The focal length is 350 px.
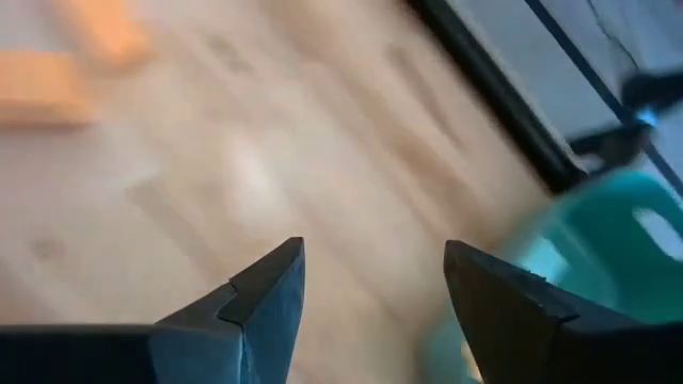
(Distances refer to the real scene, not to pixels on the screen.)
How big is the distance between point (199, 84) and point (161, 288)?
131mm

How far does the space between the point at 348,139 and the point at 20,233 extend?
0.661 feet

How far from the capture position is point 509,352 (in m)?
0.073

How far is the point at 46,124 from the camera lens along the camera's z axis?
0.636ft

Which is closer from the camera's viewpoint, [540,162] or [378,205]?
[378,205]

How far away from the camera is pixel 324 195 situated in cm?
24.1

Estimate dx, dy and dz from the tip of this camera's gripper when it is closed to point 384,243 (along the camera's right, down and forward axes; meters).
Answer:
(0.016, 0.017, 0.139)

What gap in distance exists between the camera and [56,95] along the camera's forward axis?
0.586 ft

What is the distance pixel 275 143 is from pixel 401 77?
4.47 inches

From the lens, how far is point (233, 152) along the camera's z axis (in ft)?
0.747

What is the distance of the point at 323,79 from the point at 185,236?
0.471ft

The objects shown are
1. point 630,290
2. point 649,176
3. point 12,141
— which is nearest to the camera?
point 12,141

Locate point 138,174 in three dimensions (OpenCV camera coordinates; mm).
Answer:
(-128, -12, 210)

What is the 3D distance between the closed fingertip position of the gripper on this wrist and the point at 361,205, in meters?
0.139

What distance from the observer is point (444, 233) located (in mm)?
263

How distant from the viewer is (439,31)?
0.280 meters

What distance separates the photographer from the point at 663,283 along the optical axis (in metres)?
0.266

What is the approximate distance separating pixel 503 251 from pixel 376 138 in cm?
12.9

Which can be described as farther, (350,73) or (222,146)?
(350,73)

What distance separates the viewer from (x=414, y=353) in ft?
0.795

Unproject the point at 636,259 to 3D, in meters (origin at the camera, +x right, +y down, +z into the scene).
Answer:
(0.230, 0.052, 0.273)

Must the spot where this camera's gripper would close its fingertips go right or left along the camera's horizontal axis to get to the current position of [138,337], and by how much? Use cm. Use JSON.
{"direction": "left", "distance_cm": 3.1}

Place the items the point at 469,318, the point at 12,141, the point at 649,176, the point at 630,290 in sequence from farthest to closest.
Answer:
1. the point at 630,290
2. the point at 649,176
3. the point at 12,141
4. the point at 469,318

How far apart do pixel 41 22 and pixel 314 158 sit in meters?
0.183

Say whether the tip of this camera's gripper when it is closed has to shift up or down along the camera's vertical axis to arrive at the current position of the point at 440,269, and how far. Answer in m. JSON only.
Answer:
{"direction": "down", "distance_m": 0.037}

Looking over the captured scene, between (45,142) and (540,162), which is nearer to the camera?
(45,142)

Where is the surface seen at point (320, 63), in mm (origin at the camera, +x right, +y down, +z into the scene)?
(-19, -96, 254)
